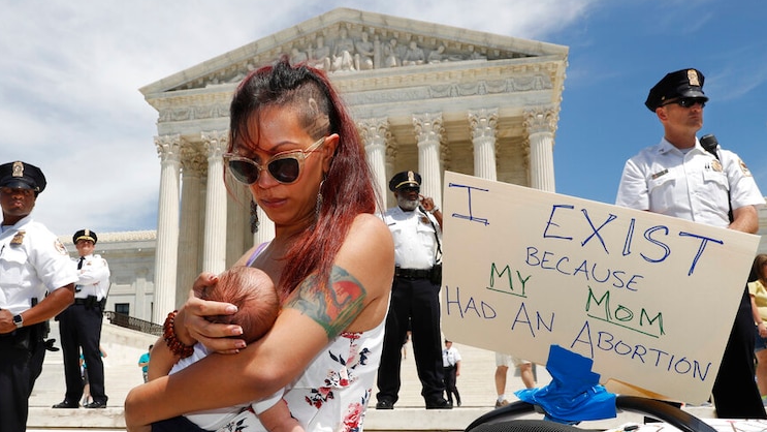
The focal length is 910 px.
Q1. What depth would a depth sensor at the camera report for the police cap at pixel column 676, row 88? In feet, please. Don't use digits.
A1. Twelve feet.

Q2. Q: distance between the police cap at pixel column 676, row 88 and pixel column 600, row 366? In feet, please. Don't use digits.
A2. Seven feet.

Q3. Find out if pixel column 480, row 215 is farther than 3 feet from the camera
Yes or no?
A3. Yes.

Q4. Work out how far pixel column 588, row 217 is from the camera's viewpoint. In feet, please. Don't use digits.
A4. Six feet.

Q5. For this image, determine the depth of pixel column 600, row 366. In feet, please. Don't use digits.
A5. Six feet.

